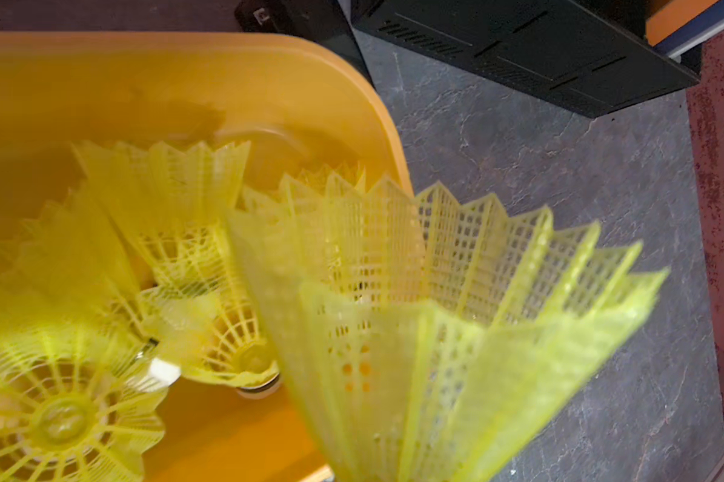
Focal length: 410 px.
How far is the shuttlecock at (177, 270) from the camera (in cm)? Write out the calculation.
True size ≈ 8.9 cm
Opposite edges: (161, 143), (191, 378)
Size in pixels = sqrt((191 - 161)^2 + (378 - 143)^2) = 237 px
Distance = focal length * true size / size in pixels = 410 * 8.9 / 237 = 15.4 cm
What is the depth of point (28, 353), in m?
0.13
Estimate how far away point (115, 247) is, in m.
0.15
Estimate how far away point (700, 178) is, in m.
0.56
